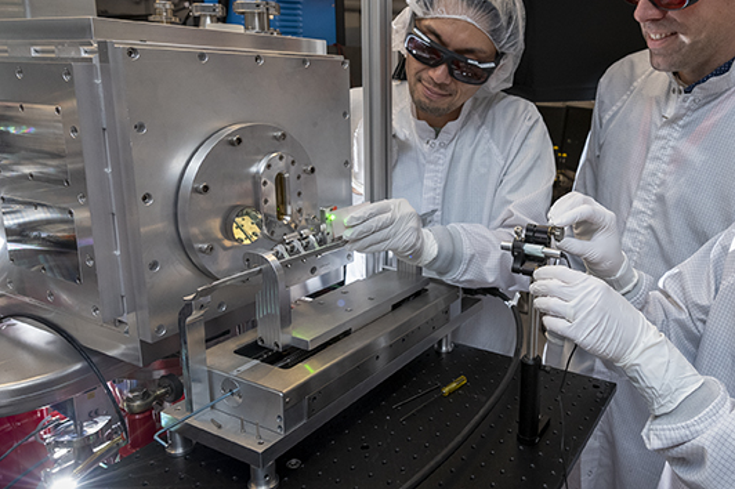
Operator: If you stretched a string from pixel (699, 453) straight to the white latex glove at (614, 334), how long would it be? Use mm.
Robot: Looks like 132 millimetres.
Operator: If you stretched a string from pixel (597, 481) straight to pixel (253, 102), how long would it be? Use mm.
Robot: Looks like 831 millimetres.
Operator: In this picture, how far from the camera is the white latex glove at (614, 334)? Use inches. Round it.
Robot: Looks like 26 inches.
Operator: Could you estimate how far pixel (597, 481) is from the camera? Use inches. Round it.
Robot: I'd estimate 41 inches.
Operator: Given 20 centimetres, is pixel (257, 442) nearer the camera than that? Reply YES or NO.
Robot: NO.
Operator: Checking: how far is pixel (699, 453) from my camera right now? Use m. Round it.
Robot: It's 0.58 metres away.
